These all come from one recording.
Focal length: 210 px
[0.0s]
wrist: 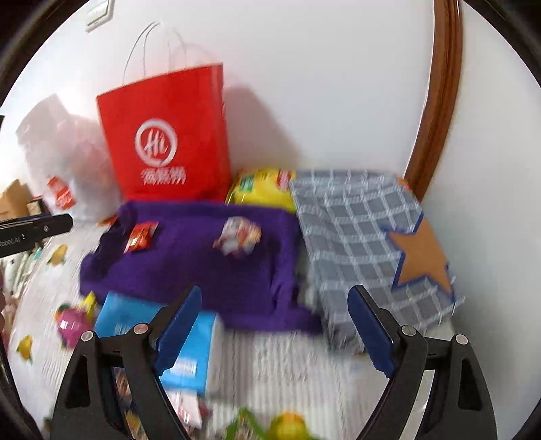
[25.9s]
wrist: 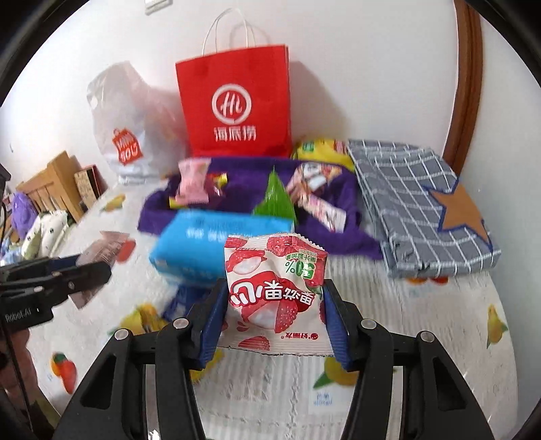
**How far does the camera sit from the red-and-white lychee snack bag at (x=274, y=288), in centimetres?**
9.8

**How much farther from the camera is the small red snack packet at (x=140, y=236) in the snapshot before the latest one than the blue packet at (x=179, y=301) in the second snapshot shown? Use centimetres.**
9.7

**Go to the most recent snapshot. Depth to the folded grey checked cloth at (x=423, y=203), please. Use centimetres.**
30.6

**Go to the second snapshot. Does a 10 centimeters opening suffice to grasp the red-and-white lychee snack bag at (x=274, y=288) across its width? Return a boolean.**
True

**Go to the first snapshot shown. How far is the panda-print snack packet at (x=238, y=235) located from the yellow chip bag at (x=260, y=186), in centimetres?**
14.5

